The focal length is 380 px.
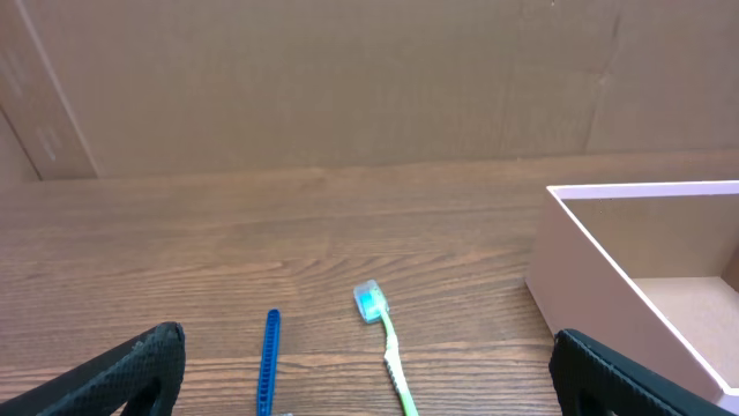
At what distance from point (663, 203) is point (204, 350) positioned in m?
0.399

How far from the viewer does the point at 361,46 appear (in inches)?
20.59

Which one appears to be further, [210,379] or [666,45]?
[666,45]

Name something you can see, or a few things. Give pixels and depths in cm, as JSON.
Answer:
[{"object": "blue razor", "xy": [269, 358], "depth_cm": 28.3}, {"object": "green toothbrush", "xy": [393, 358], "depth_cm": 28.0}, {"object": "cardboard wall", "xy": [345, 80], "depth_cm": 54.6}]

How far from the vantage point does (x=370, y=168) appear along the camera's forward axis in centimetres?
60.6

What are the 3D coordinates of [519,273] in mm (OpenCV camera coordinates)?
(147, 64, 371)

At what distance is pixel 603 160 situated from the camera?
59.6 cm

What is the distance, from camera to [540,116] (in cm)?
58.6

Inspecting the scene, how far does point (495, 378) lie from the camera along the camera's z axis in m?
0.270

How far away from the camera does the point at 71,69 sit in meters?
0.529

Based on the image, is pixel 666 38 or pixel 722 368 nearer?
pixel 722 368

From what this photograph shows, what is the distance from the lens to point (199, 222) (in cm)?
48.1

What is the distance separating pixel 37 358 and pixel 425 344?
0.314 m

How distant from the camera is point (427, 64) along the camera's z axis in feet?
1.766

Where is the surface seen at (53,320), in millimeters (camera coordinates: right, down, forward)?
(-287, 101, 336)

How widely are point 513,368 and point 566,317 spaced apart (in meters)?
0.055

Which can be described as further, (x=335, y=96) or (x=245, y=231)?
(x=335, y=96)

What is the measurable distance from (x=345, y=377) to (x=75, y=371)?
0.763 ft
